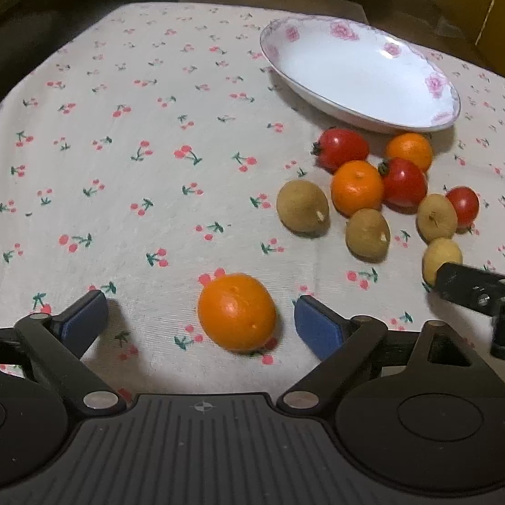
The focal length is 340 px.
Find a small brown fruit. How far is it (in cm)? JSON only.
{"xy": [303, 210], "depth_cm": 17.2}
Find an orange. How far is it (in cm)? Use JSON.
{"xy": [235, 309], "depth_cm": 13.2}
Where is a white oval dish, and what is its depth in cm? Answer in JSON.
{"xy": [361, 75], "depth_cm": 27.6}
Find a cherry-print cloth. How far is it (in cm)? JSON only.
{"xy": [129, 171], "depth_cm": 21.0}
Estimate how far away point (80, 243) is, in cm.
18.0
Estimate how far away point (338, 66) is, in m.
0.282
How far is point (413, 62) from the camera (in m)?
0.270
